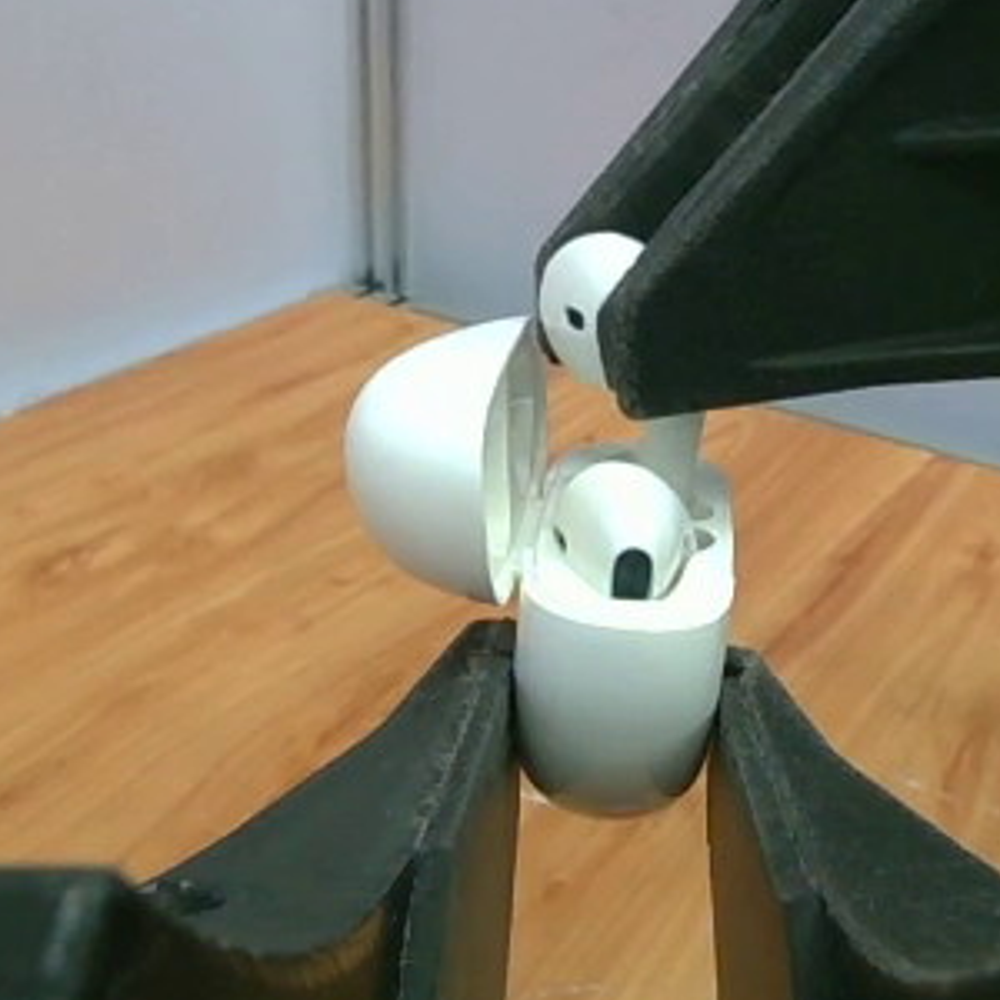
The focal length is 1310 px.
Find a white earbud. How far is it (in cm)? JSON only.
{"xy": [625, 538], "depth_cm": 12.4}
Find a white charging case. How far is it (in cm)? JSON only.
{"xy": [455, 488], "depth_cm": 11.8}
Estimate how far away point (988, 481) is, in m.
0.724
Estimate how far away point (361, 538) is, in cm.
62.2
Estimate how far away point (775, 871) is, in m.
0.082
